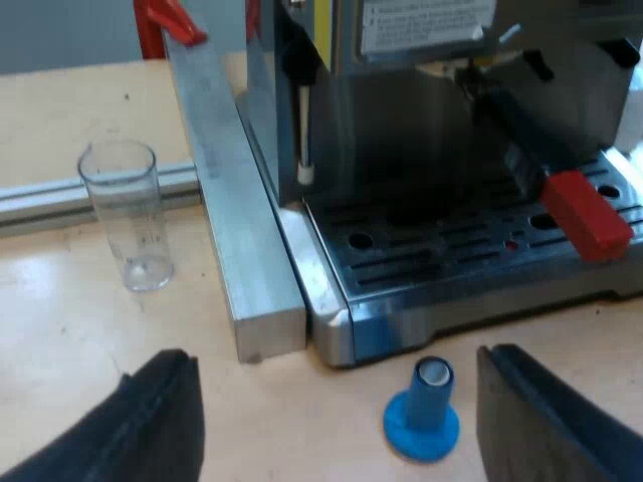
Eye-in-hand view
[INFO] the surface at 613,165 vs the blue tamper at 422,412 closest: blue tamper at 422,412
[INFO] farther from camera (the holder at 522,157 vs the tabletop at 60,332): tabletop
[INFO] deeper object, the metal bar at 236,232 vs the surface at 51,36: surface at 51,36
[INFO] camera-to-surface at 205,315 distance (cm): 48.2
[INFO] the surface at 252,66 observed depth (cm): 50.6
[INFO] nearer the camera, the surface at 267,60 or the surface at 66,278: surface at 267,60
